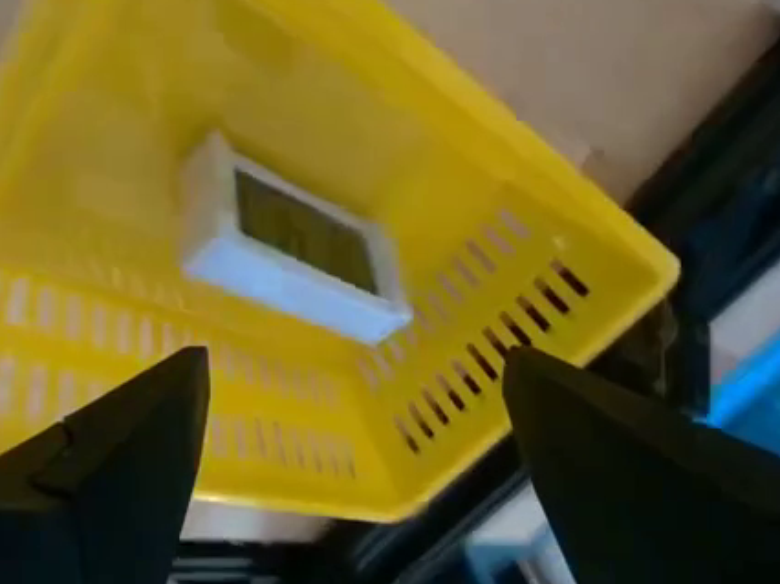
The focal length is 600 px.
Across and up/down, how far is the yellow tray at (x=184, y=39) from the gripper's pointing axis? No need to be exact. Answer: Left by 2 in, up by 2 in.
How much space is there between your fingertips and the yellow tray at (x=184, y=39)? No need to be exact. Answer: 3 in.
